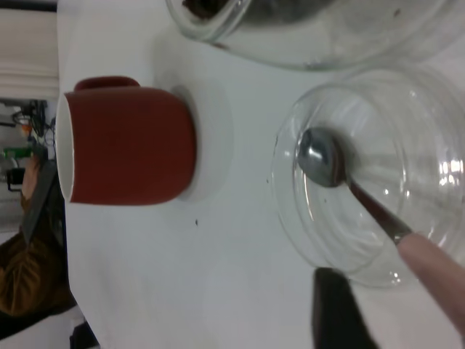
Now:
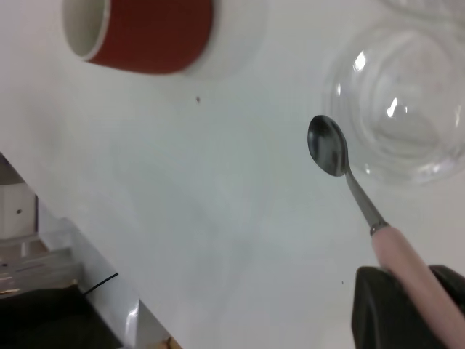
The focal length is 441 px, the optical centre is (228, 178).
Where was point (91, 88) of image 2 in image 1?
[126, 231]
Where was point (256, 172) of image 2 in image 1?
[250, 296]
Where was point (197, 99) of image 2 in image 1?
[196, 222]
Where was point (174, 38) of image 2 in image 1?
[151, 164]
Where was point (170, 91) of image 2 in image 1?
[175, 219]
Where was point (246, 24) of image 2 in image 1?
[219, 136]
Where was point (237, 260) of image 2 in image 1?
out of view
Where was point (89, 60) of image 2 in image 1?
[72, 200]
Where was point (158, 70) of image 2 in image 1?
[147, 198]
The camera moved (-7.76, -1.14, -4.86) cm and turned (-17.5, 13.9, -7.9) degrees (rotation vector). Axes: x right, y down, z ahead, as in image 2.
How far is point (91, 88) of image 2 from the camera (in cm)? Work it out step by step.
Same point in image 1: (126, 231)
Lens distortion: small
Without the rotation = (126, 231) rotated by (17.5, -13.9, 7.9) degrees = (3, 69)
Disparity in x = 3 - 91 = -88 px
Pixels from centre = 3 - 228 = -225 px
Depth = (focal length * move right - pixels from centre * move ahead) / disparity = (441 * (-7.76) - (-225) * (-4.86)) / (-88) = (-3422.16 - 1093.5) / (-88) = -4515.66 / (-88) = 51.3 cm
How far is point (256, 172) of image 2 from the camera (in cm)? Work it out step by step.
Same point in image 1: (250, 296)
Lens distortion: small
Without the rotation = (250, 296) rotated by (17.5, -13.9, 7.9) degrees = (135, 154)
Disparity in x = 135 - 256 = -121 px
Pixels from centre = 135 - 228 = -93 px
Depth = (focal length * move right - pixels from centre * move ahead) / disparity = (441 * (-7.76) - (-93) * (-4.86)) / (-121) = (-3422.16 - 451.98) / (-121) = -3874.14 / (-121) = 32.0 cm
